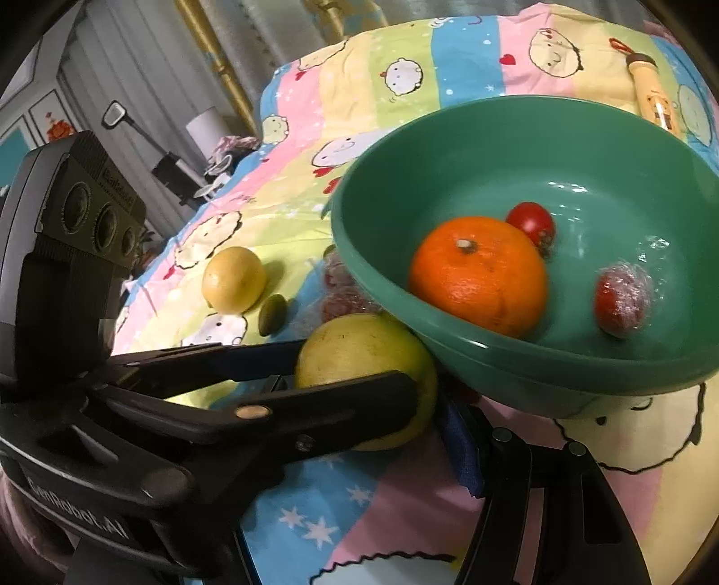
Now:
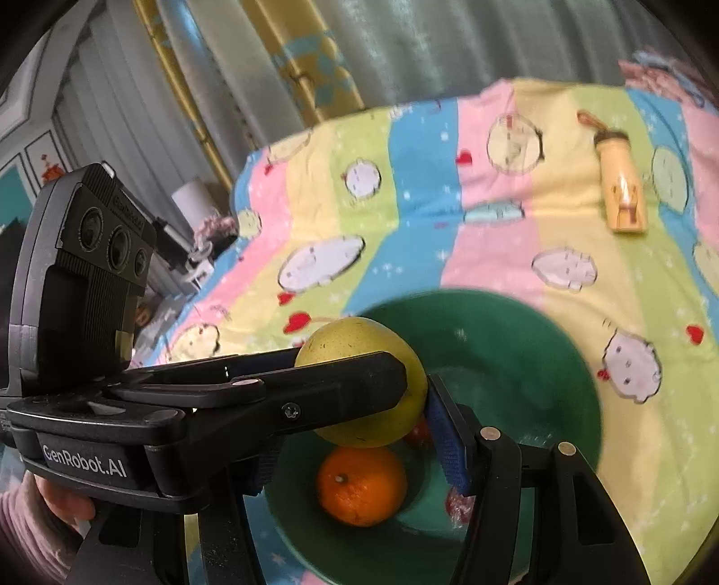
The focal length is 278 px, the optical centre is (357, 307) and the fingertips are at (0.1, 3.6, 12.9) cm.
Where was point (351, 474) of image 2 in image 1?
[481, 238]
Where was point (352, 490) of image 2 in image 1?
[489, 258]
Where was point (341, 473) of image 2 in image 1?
[465, 238]
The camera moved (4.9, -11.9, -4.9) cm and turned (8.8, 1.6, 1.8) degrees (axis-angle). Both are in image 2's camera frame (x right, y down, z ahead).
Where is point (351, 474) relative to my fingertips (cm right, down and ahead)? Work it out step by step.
Match in image 1: (481, 238)
Lens distortion: too large to triangulate
Depth ≈ 15.3 cm
Right of the camera ≈ -0.3 cm
Down from the camera ≈ 10.6 cm
From the fingertips = (right, down, depth) − fingertips = (-0.3, 10.6, 15.3) − (0.1, 3.6, 12.9) = (-0.4, 7.0, 2.4) cm
Between the fingers? no
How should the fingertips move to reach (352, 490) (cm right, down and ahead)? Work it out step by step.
Match in image 1: (489, 258)
Lens distortion: too large to triangulate
Depth ≈ 14.5 cm
Right of the camera ≈ -0.3 cm
Down from the camera ≈ 11.3 cm
From the fingertips = (right, down, depth) − fingertips = (-0.3, 11.3, 14.5) − (0.1, 3.6, 12.9) = (-0.4, 7.7, 1.6) cm
Between the fingers? no
